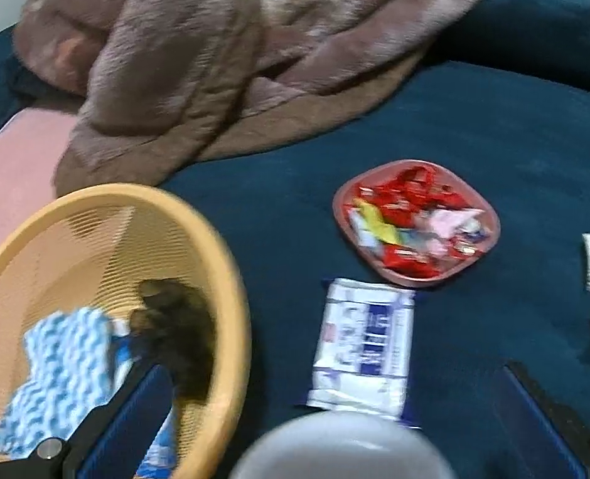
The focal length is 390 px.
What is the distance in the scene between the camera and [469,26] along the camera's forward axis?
497mm

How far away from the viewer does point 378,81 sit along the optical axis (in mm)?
492

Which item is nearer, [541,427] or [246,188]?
[541,427]

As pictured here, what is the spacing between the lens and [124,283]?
1.158ft

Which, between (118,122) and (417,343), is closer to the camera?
(417,343)

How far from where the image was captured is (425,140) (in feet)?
1.474

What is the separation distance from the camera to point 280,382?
0.297 m

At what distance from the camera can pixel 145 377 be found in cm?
9.9

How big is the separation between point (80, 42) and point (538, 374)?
2.382ft

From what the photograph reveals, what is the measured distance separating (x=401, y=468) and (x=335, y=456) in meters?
0.027

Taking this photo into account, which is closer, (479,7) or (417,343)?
(417,343)

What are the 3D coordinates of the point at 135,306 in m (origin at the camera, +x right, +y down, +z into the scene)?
(-0.156, 0.063, 0.351)

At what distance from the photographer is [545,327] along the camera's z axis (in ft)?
0.941

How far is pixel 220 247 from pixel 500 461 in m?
0.264

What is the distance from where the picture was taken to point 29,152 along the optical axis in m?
0.551

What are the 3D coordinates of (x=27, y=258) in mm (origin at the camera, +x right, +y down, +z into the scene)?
(-252, 15, 299)

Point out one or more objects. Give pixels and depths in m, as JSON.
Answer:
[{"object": "blue-and-white packet", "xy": [366, 346], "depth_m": 0.282}, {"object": "rumpled brown blanket", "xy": [225, 26], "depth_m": 0.385}, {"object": "blue bed cover", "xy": [558, 164], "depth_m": 0.403}, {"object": "blue-and-white cloth", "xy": [56, 371], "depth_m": 0.274}]

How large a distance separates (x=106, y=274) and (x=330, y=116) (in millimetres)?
321
